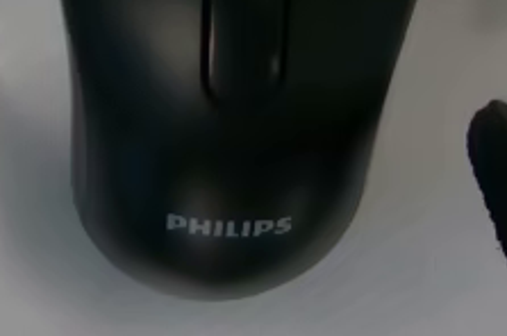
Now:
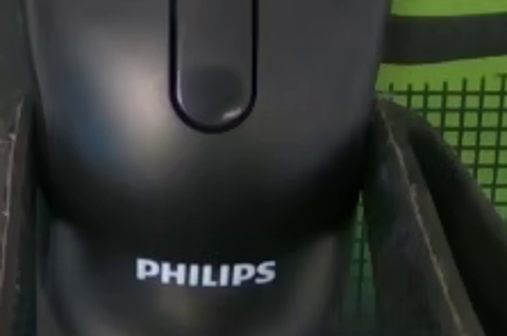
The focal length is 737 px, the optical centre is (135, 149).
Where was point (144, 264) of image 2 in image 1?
moved
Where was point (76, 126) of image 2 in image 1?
moved
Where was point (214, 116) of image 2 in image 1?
moved
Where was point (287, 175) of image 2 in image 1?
moved
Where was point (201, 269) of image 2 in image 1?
moved
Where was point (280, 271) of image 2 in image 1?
on the gripper
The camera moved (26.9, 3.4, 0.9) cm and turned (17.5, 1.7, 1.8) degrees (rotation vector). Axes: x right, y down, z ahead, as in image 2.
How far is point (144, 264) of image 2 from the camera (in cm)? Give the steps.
In image 1: it moved, so can't triangulate
Depth ≈ 10.8 cm
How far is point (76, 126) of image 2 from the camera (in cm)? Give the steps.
In image 1: it moved, so can't triangulate
Depth ≈ 10.5 cm
